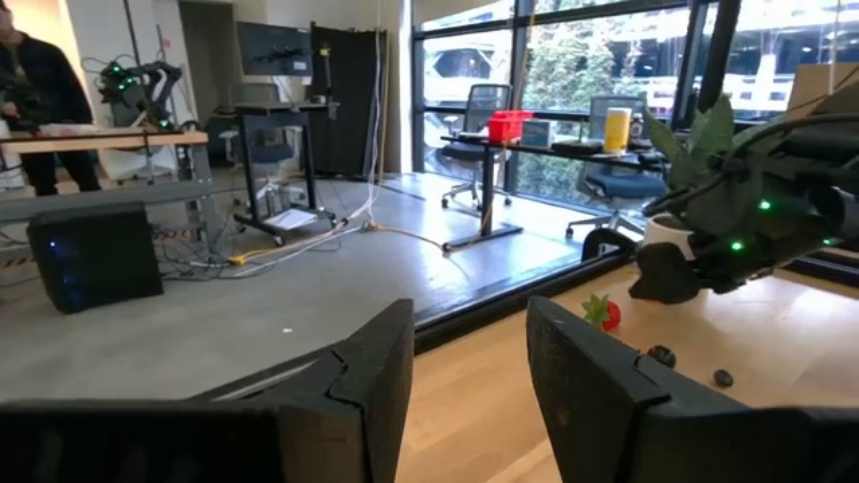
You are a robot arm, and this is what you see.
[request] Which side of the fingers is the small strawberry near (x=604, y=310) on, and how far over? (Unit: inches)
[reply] Right 6.8 in
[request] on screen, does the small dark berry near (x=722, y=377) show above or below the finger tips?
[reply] Below
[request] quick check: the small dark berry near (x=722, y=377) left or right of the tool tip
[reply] Right
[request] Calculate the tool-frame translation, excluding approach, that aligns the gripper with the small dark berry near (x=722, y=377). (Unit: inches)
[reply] Right 9.7 in, down 7.3 in
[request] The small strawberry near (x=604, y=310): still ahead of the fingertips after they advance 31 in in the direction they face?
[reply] No
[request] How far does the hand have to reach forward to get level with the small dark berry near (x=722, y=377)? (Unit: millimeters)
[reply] 225 mm
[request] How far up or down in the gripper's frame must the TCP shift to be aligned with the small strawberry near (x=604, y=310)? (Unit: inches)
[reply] Down 6.6 in
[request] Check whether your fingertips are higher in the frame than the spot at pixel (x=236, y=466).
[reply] Yes
